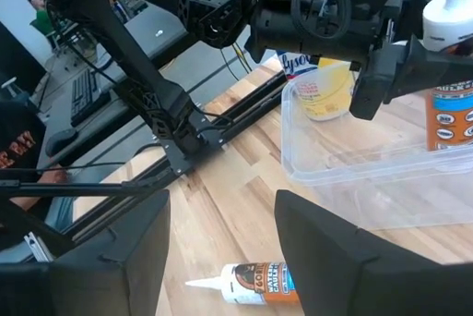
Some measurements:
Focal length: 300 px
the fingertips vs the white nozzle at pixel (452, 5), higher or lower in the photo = lower
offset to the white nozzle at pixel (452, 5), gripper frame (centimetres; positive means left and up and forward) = (-20.5, 8.3, 18.3)
